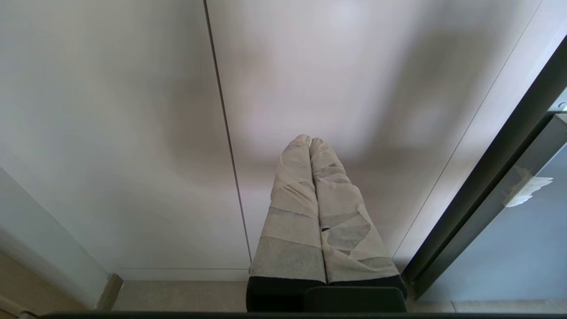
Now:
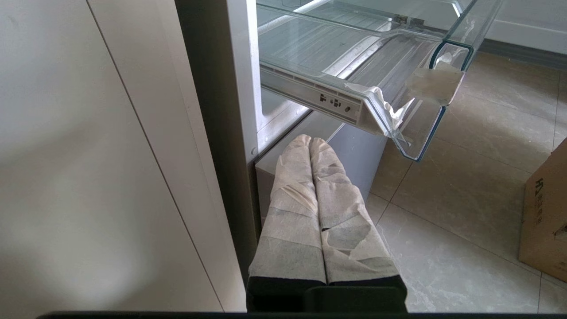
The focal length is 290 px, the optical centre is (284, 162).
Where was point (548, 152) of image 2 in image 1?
out of view
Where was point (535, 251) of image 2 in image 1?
out of view
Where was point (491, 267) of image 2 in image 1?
out of view
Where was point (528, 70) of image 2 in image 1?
out of view
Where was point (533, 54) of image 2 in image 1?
out of view
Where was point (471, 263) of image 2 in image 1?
out of view
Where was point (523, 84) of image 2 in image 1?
out of view
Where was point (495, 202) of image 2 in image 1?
out of view
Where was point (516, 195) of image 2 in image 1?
out of view
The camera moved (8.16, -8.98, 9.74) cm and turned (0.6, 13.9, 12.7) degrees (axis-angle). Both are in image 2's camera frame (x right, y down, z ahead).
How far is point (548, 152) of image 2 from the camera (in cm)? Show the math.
Match in image 1: out of view, so can't triangulate
Depth by eye ~ 155.1 cm
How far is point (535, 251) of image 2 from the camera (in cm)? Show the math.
Match in image 1: out of view, so can't triangulate
Depth by eye ~ 108.8 cm
